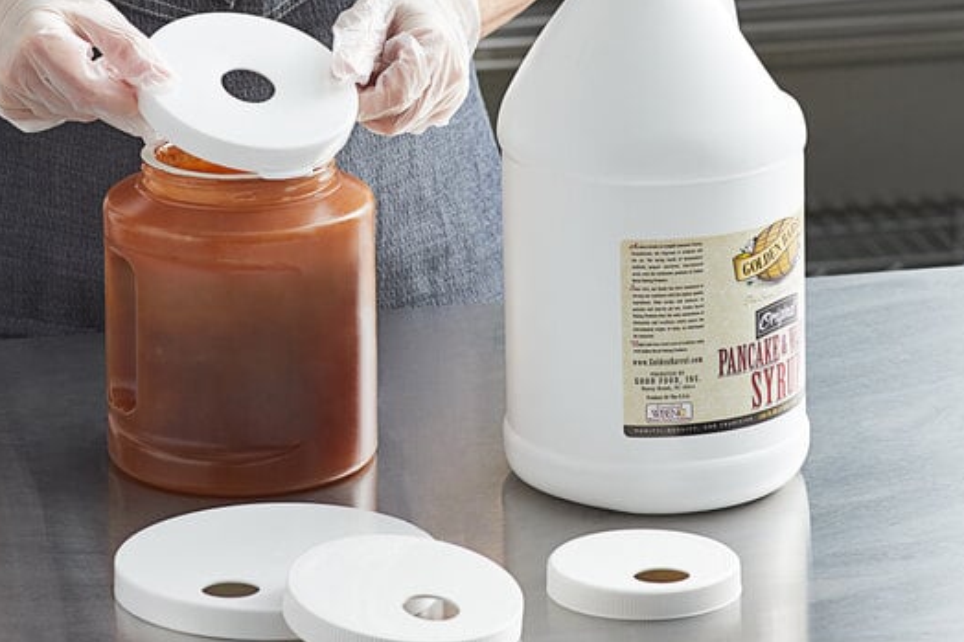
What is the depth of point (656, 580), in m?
2.413
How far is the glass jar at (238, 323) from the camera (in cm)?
252.0
